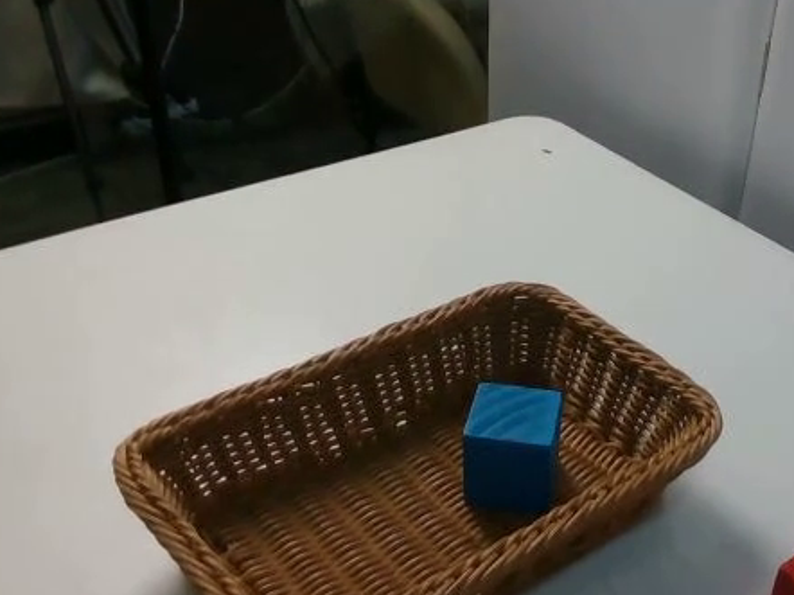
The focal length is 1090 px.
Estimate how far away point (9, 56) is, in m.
2.40
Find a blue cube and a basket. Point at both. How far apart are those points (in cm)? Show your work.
Blue cube: pixel (514, 421), depth ≈ 60.9 cm
Basket: pixel (299, 493), depth ≈ 63.7 cm
Gap across the image ≈ 13.3 cm
Depth gap = 63.7 - 60.9 = 2.8 cm
Straight-line distance = √(gap across the image² + depth gap²) = √(13.3² + 2.8²) = 13.6 cm
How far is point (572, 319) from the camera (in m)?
0.69
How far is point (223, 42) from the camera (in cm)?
253.3
